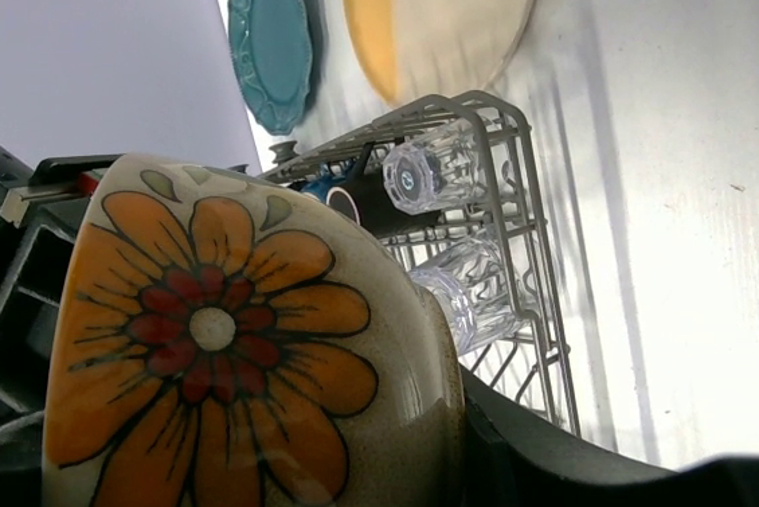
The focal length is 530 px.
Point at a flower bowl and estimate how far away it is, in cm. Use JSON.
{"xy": [255, 410], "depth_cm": 7.4}
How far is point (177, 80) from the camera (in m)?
0.698
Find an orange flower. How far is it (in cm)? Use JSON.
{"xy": [198, 369], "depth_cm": 7.3}
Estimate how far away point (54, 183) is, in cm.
15.3
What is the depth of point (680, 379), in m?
0.326
